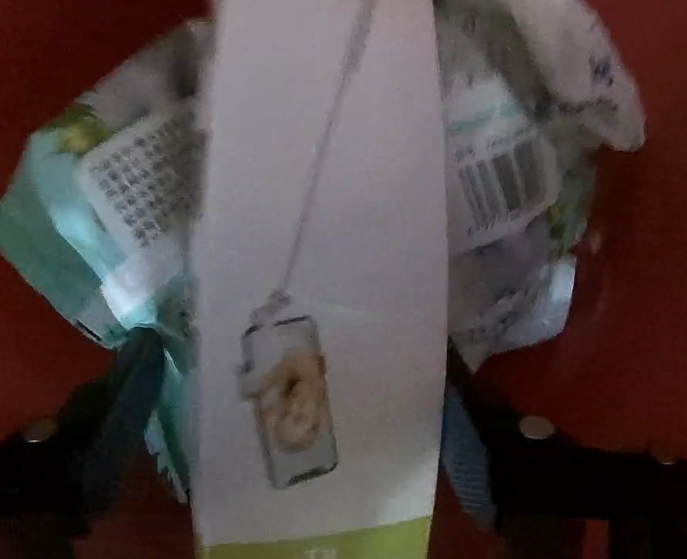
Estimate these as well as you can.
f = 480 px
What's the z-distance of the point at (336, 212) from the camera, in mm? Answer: 92 mm
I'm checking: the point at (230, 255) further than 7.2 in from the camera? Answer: no
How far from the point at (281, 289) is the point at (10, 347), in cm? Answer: 9.2 cm
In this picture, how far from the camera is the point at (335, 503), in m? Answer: 0.096 m
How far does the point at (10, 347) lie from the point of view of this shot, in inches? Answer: 4.5 in
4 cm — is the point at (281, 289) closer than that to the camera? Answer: no
